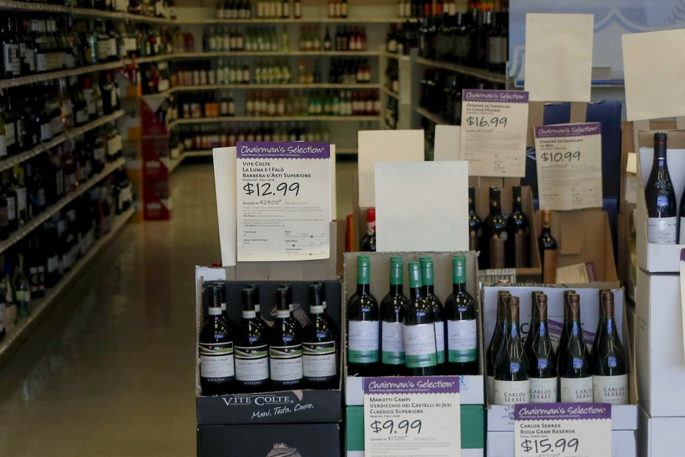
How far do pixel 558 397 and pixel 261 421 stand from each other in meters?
0.60

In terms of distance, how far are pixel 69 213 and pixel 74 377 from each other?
8.39ft

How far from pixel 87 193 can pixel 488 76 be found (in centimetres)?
396

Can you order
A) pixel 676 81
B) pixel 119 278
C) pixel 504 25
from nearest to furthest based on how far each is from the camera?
pixel 676 81 < pixel 504 25 < pixel 119 278

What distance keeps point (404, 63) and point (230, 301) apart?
26.8ft

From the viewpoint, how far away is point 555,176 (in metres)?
3.02

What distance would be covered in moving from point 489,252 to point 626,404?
108cm

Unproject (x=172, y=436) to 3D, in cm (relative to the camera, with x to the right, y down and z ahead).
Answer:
(-73, 90, 455)

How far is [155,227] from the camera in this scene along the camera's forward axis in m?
9.84

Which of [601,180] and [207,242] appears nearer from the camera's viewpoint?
[601,180]

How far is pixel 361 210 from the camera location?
3111 millimetres

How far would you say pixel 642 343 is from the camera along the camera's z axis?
214 cm

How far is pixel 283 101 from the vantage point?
14.8m

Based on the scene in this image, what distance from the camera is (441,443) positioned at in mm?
2060

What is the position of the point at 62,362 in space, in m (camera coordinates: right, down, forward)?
(-1.50, 0.72, 5.66)

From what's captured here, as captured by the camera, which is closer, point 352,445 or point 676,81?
point 352,445

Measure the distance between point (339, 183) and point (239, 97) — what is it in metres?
3.15

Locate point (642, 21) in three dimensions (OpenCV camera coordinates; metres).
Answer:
(1.27, -0.88, 4.43)

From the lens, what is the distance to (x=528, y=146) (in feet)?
12.5

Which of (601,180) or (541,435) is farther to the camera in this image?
(601,180)

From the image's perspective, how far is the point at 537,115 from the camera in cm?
331

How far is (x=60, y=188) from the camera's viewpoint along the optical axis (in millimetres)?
7240

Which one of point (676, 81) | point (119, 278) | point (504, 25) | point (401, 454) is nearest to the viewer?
point (401, 454)
